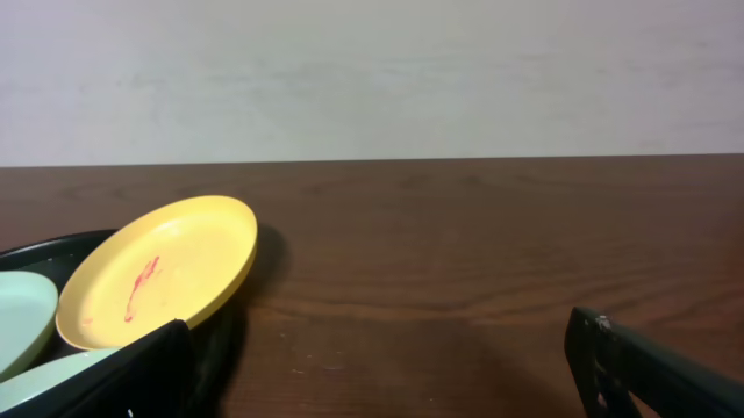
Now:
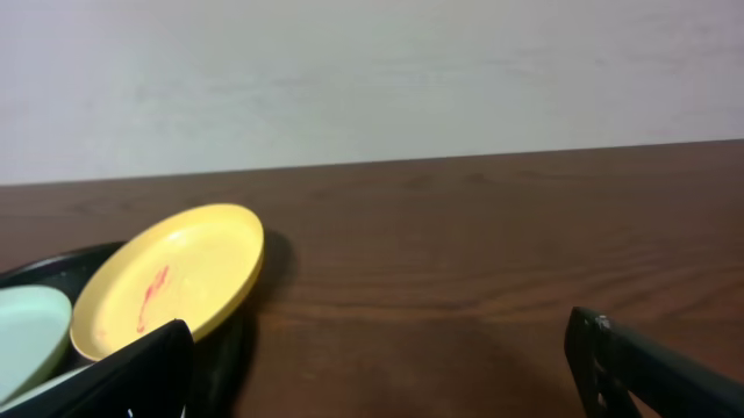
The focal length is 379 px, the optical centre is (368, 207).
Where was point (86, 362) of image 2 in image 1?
[72, 351]
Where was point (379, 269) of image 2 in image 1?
[372, 268]
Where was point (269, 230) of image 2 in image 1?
[262, 224]
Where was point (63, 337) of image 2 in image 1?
[48, 323]
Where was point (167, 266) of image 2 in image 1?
[158, 256]
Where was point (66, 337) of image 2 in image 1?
[52, 323]
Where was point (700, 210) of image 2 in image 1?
[690, 221]
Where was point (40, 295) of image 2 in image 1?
[26, 281]
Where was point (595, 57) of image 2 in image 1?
[595, 65]
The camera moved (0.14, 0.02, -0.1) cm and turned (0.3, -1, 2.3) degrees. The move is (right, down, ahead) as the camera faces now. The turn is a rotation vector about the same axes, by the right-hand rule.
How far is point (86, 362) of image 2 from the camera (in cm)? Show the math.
Same point in image 1: (72, 351)
Lens distortion: small
Corrected for the turn = (72, 351) rotated by (-0.3, 1, -2.3) degrees = (88, 363)
Shift in x = 88 − 86 = 2 px, too small to triangulate
Estimated depth ≈ 30.9 cm
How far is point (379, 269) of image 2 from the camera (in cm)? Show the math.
Same point in image 1: (372, 268)
Lens distortion: small
Corrected for the turn = (372, 268) rotated by (-0.3, 1, -2.3) degrees = (381, 270)
Shift in x = 381 − 379 = 2 px, too small to triangulate
Estimated depth ≈ 38.9 cm
